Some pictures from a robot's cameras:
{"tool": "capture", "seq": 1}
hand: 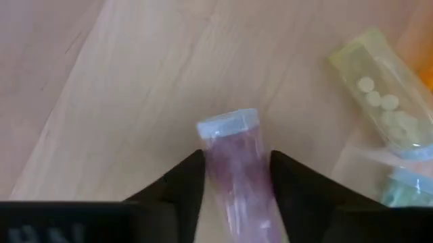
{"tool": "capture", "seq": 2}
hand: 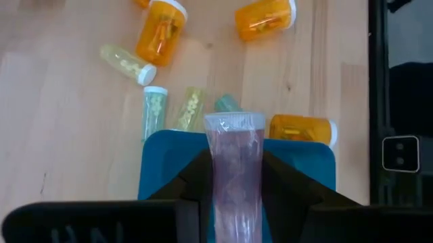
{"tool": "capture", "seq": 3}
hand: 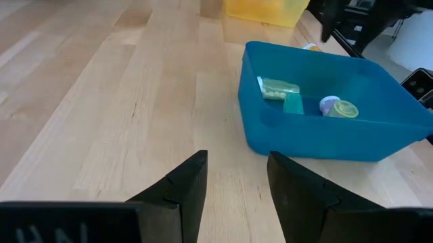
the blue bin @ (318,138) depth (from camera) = 0.20 meters
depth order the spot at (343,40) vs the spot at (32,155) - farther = The spot at (343,40)
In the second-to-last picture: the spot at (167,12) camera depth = 0.24 meters
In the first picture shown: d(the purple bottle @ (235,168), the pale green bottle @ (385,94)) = 0.08 meters
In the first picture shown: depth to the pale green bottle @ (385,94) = 0.11 meters
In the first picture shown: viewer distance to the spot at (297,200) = 0.08 meters
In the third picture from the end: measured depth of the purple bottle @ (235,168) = 0.10 meters
